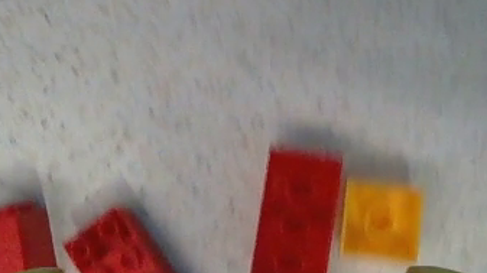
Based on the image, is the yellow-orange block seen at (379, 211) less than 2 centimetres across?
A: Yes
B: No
B
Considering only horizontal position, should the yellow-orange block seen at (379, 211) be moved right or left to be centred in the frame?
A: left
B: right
A
